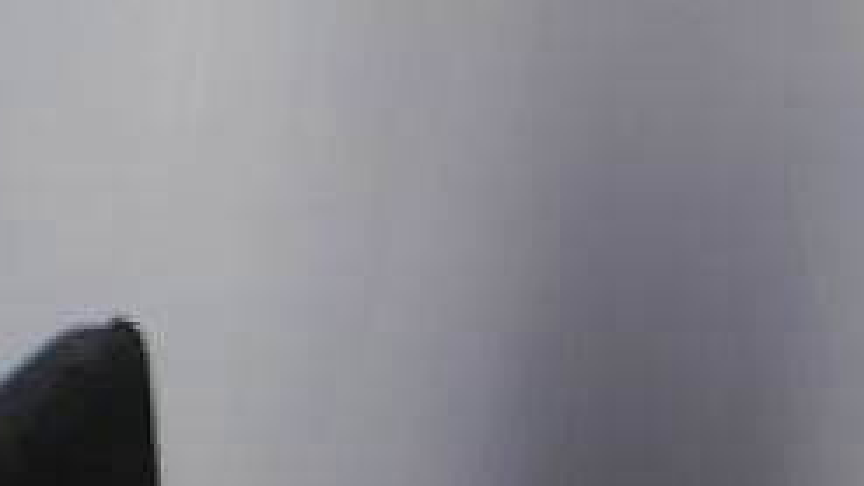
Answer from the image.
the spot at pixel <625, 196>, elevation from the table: 0.0 cm
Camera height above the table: 32.6 cm
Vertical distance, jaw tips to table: 20.9 cm
